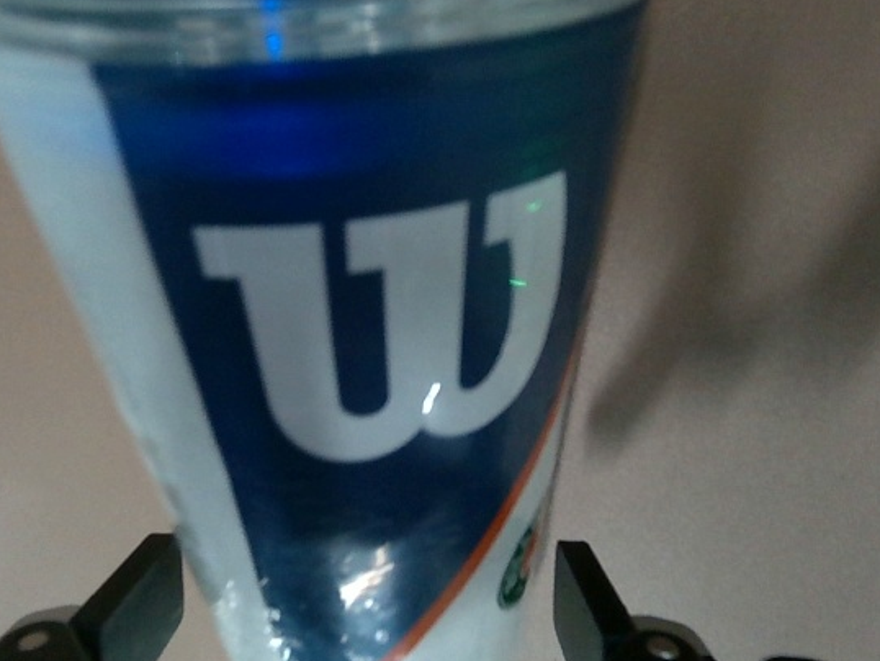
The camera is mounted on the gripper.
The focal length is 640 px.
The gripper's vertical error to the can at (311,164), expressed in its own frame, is 3.4 in up.
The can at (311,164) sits 2.2 in from the camera.
